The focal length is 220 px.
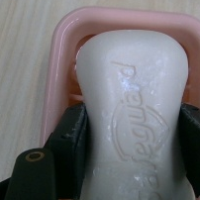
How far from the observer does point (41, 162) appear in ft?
0.21

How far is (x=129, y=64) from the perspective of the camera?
0.08 meters

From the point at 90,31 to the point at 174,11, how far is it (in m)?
0.07

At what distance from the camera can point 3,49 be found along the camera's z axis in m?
0.14

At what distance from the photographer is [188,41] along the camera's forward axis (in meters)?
0.11

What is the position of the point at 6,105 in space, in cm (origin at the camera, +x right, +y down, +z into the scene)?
(-5.9, 0.4, 13.9)

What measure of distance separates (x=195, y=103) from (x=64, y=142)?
7.4 cm

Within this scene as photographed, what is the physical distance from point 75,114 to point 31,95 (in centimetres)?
6.6

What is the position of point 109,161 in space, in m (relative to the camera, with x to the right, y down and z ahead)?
(0.003, 0.020, 0.070)

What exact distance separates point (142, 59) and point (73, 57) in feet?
0.17

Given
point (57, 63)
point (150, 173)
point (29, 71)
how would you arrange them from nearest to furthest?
1. point (150, 173)
2. point (57, 63)
3. point (29, 71)

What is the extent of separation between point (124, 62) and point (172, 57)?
1.8 cm

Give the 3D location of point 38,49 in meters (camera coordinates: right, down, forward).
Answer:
(-0.040, -0.033, 0.144)

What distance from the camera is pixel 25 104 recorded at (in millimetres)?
139

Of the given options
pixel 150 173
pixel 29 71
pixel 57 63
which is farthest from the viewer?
pixel 29 71

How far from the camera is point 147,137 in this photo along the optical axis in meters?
0.07

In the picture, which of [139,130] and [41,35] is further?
[41,35]

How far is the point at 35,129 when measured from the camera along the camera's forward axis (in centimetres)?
13.7

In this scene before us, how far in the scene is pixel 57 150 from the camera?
67 millimetres

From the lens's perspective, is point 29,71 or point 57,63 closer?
point 57,63

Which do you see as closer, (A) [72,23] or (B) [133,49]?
(B) [133,49]

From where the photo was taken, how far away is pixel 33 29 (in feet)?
0.48
